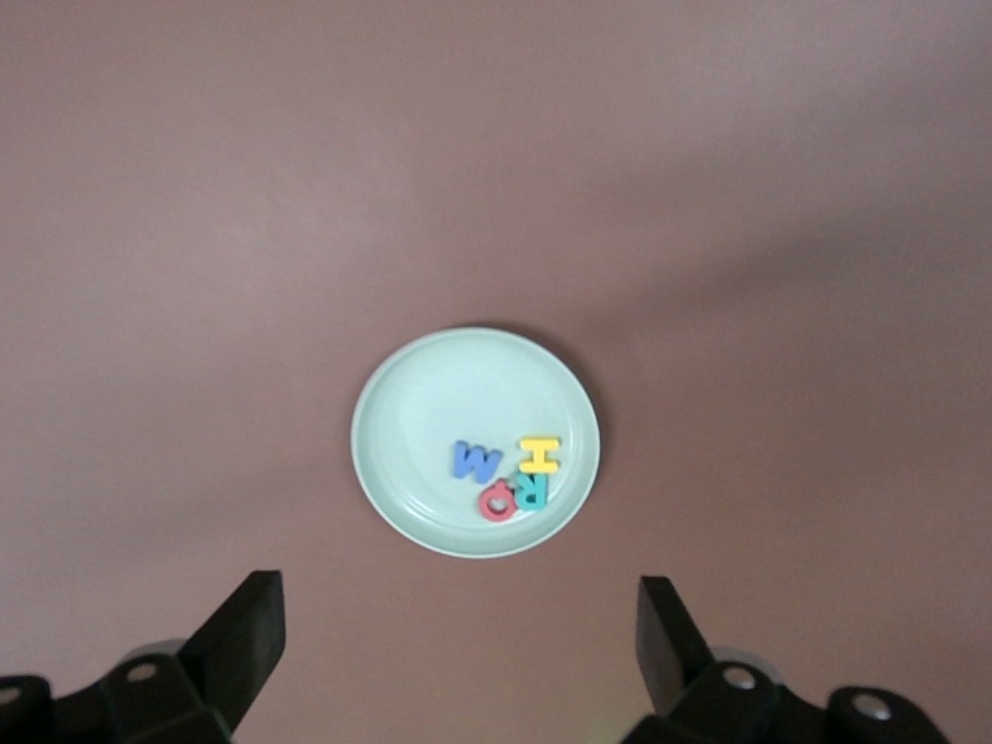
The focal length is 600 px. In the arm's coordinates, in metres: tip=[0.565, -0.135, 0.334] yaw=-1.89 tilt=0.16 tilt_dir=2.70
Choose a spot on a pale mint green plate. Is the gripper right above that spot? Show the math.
Pale mint green plate: at (487, 388)
Where the gripper would land: (495, 356)
Offset right in the image ≈ -0.008 m
Offset up in the image ≈ -0.028 m
Image right, in the arm's axes = (cos(yaw), sin(yaw)) = (cos(-1.89), sin(-1.89)) = (-0.314, -0.949)
Image up, in the arm's axes = (-sin(yaw), cos(yaw)) = (0.949, -0.314)
Move = offset right × image right + offset up × image up = -0.008 × (-0.314, -0.949) + (-0.028) × (0.949, -0.314) = (-0.024, 0.016) m
New position = tip + move = (0.565, -0.135) + (-0.024, 0.016) = (0.541, -0.119) m
Length of the move = √((-0.024)² + 0.016²) = 0.029 m
Lined up (within 0.02 m)? 0.029 ≥ 0.02, so no
